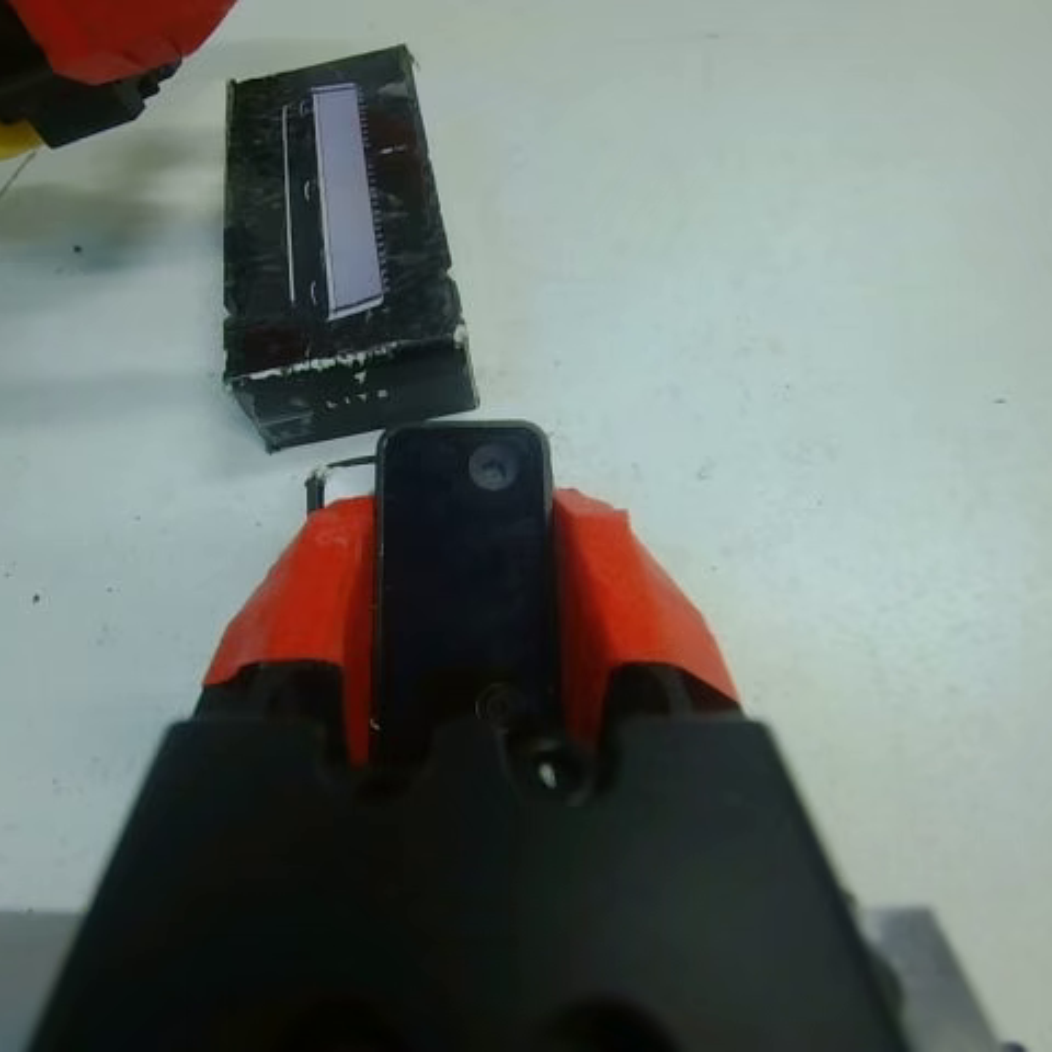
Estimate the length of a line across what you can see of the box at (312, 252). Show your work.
Real span ≈ 5.3 cm
Endpoints: (227, 270), (441, 227)
Span in pixels = √((441 − 227)² + (270 − 227)²) = 218 px
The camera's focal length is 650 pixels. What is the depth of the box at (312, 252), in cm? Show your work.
Distance from the camera = focal length × real span / span in pixels = 650 × 5.3 / 218 = 15.8 cm
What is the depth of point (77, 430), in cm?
17.5
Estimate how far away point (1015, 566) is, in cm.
13.1
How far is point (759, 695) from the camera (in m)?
0.128
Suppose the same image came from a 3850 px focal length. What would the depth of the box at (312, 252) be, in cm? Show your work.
Distance from the camera = focal length × real span / span in pixels = 3850 × 5.3 / 218 = 93.6 cm
